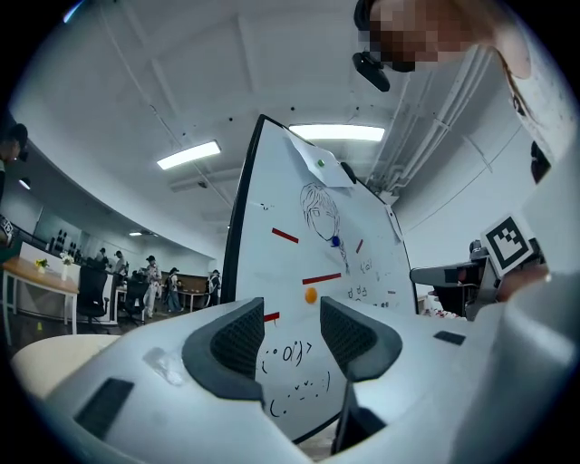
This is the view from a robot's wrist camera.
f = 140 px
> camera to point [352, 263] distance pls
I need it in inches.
15.1 in
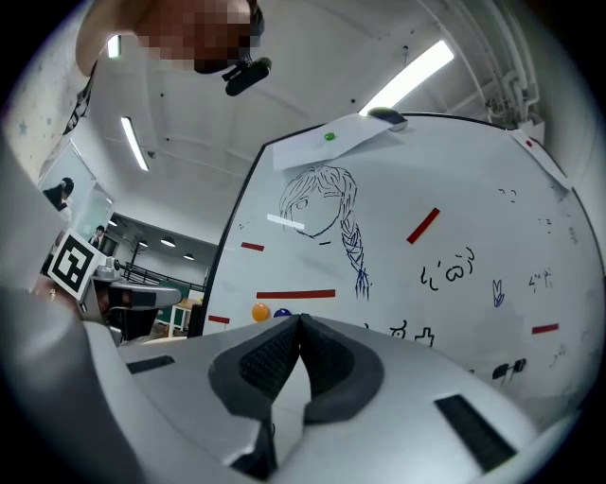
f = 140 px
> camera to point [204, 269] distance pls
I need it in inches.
170.3 in
